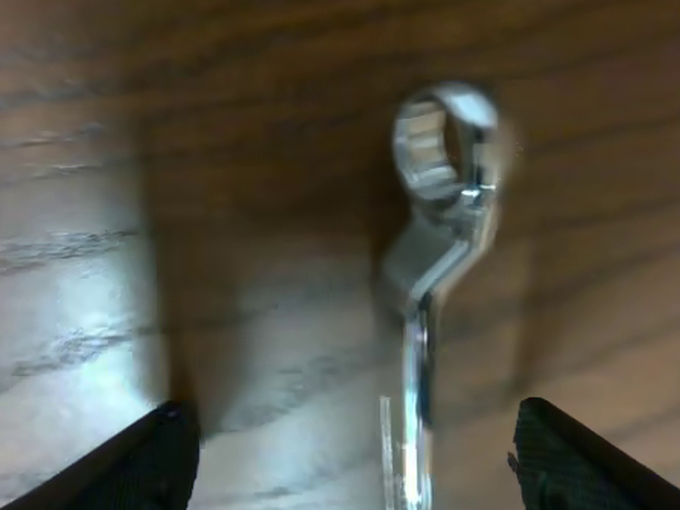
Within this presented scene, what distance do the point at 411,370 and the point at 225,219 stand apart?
0.152 feet

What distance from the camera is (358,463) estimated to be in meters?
0.11

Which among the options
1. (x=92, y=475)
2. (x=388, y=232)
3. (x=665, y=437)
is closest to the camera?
(x=92, y=475)

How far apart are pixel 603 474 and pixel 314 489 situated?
0.06m

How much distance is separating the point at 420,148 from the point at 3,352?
8.1cm

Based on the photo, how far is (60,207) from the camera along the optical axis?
7.9cm

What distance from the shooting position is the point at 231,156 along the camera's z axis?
7.8cm

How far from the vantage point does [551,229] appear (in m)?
0.09

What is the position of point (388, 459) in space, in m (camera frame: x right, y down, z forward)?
(0.011, 0.044, 0.106)

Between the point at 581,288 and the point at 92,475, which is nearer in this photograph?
the point at 92,475

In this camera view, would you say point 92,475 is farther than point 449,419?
No

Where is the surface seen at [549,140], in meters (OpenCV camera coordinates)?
(0.035, -0.019, 0.081)

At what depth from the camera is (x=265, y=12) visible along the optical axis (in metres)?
0.07

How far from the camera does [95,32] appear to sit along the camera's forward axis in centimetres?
6.9

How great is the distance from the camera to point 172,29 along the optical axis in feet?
0.23

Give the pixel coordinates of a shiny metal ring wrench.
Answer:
[431,247]

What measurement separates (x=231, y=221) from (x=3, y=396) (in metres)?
0.06

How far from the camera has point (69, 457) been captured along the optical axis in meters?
0.10
